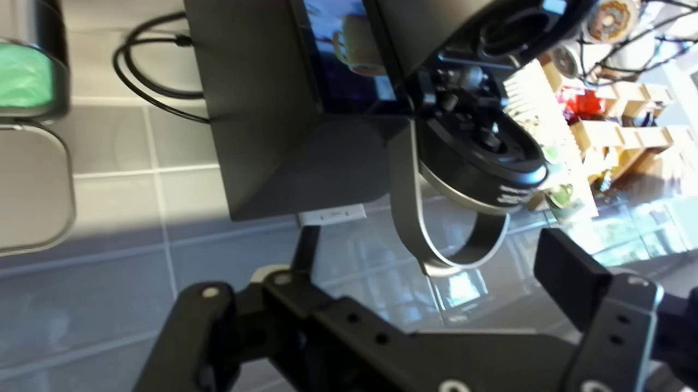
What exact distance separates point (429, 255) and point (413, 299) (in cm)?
39.1

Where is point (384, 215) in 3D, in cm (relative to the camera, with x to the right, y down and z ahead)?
(5.8, 3.2, 71.9)

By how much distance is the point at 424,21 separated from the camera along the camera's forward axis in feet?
0.940

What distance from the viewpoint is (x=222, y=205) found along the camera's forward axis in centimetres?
59.0

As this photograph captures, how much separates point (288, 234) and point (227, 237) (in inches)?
3.65

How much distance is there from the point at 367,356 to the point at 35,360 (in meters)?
0.529

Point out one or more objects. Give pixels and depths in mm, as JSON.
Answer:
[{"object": "boxy dark-fronted appliance", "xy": [262, 109], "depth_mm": 333}, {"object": "lid", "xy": [501, 32], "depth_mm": 289}]

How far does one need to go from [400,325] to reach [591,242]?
713 millimetres

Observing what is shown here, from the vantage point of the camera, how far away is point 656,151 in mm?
1071

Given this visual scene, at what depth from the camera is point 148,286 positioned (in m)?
0.516

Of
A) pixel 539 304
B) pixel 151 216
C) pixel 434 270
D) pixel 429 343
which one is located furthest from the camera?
pixel 539 304

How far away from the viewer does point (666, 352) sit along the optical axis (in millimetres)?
115

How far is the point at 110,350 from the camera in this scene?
47.8cm

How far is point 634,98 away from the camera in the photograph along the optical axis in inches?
39.88

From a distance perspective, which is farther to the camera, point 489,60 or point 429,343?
point 489,60

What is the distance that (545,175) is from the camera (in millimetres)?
305

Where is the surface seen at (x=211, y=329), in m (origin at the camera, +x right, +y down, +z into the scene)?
(-0.033, 0.031, 0.094)

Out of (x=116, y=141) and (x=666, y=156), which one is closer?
(x=116, y=141)
